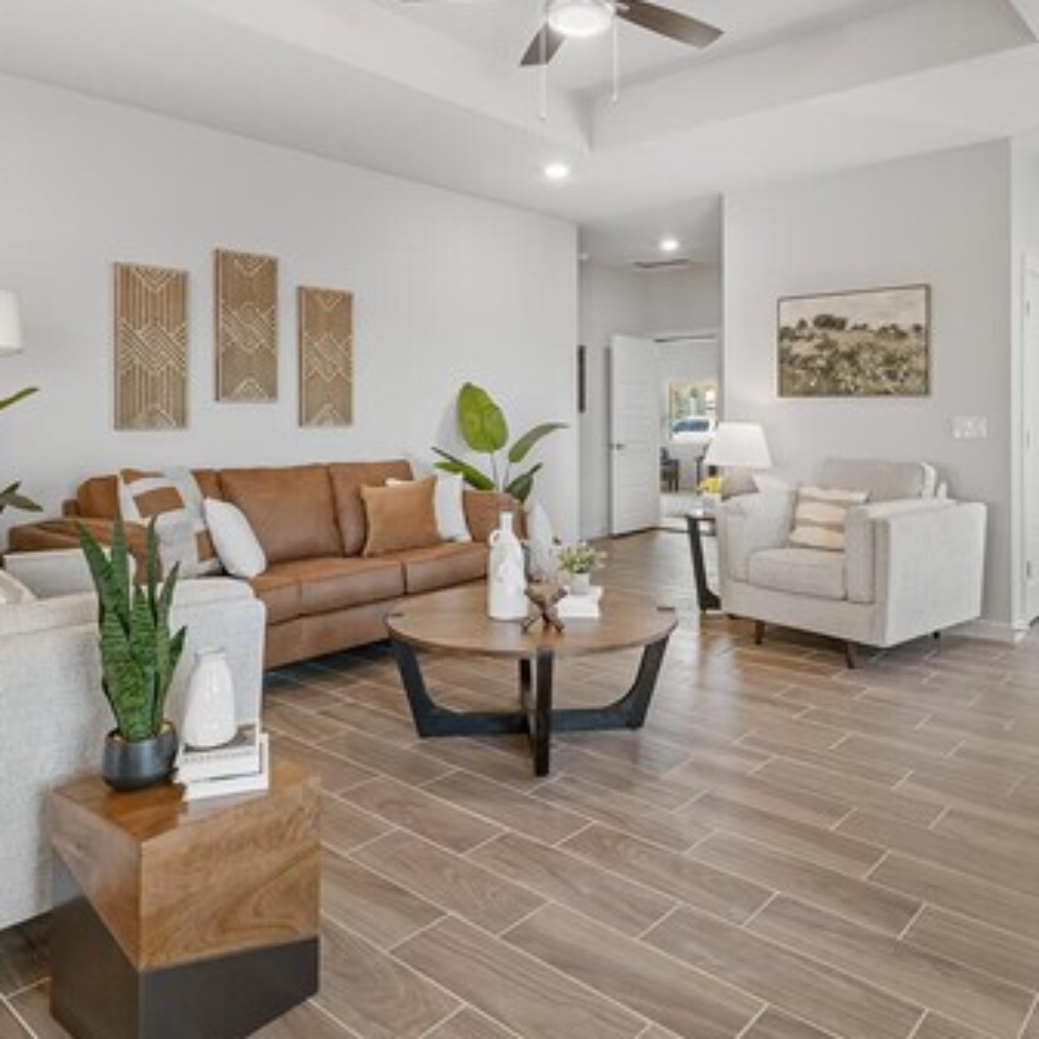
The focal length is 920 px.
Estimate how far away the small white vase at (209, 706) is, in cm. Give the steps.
Edge pixels: (203, 650), (213, 750)
Real span ≈ 21.0 cm
Apparent span = √((213 − 203)² + (750 − 650)²) = 100 px
Depth = focal length × real span / apparent span = 920 × 21.0 / 100 = 193.2 cm
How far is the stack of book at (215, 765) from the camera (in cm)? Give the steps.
Edge pixels: (175, 765), (270, 765)
Real span ≈ 19.4 cm
Apparent span = 270 − 175 = 95 px
Depth = focal length × real span / apparent span = 920 × 19.4 / 95 = 187.9 cm
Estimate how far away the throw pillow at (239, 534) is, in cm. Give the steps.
Edge pixels: (210, 497), (252, 580)
Real span ≈ 41.1 cm
Apparent span = √((252 − 210)² + (580 − 497)²) = 93 px
Depth = focal length × real span / apparent span = 920 × 41.1 / 93 = 406.6 cm
